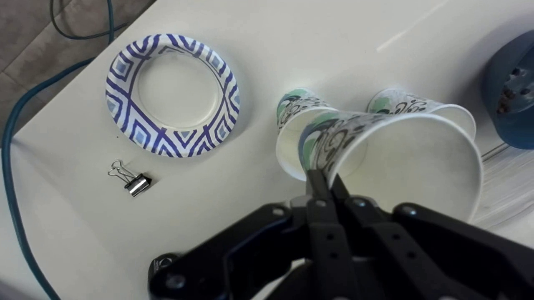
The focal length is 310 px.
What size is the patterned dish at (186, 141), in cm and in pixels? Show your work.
Physical size ≈ 14.8 cm
Edge pixels: (106, 95), (238, 95)
Apparent size = 238 - 106 = 132 px
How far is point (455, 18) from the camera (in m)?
0.383
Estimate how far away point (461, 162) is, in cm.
17.3
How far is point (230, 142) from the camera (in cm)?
43.4
